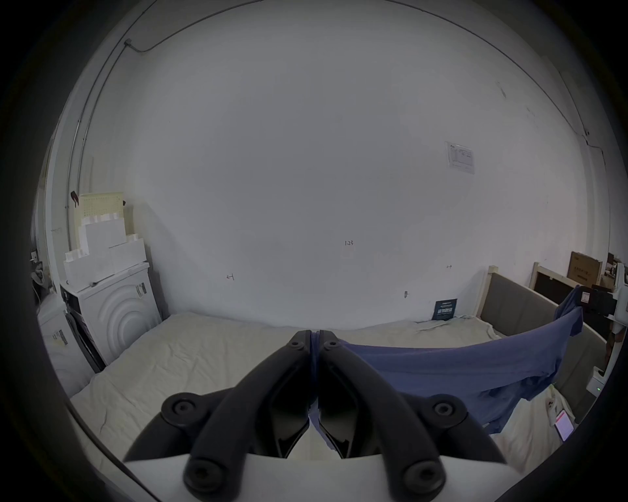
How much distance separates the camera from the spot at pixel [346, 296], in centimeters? 95.6 cm or so.
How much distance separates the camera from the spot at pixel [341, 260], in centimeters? 91.7 cm or so.
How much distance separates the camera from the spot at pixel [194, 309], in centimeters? 103.9 cm or so.
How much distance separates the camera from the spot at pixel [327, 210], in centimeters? 87.0 cm or so.
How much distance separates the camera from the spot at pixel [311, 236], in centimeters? 90.0 cm or so.
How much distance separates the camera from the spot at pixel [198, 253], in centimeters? 95.5 cm or so.
